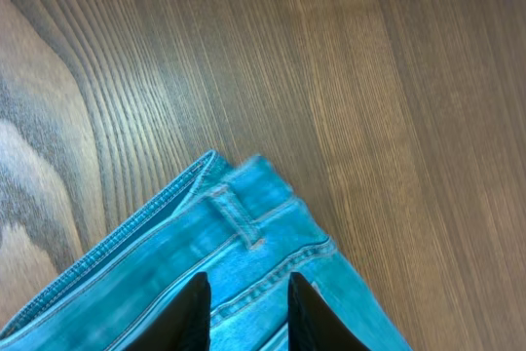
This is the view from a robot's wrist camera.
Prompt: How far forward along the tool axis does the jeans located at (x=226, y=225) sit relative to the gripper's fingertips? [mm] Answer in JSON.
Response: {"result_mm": 127}

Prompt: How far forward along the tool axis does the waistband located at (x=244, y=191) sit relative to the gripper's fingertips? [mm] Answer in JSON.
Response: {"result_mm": 144}

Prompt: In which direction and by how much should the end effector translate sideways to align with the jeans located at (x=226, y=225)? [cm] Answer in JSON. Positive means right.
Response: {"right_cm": -1.9}

